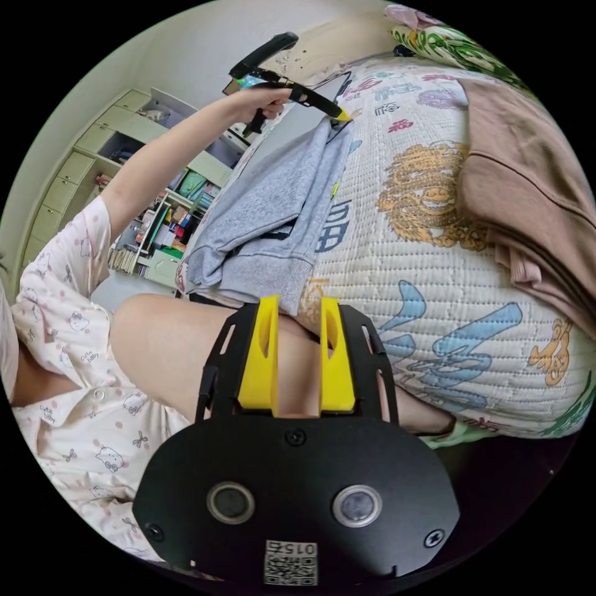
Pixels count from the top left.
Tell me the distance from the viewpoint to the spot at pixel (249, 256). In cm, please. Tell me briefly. From the viewpoint of this photo, the spot at pixel (249, 256) is 43.6 centimetres away.
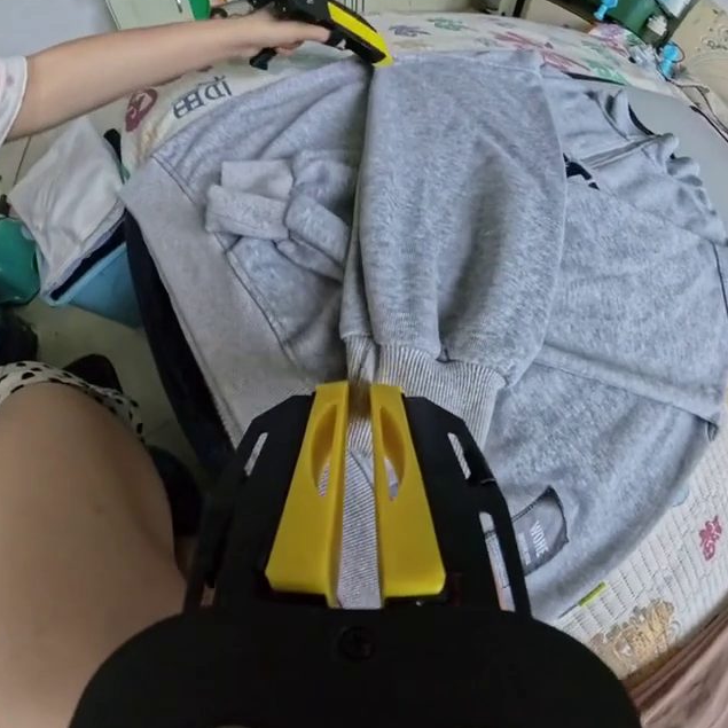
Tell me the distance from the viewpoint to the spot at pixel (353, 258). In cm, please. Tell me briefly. From the viewpoint of this photo, the spot at pixel (353, 258) is 34.7 centimetres away.
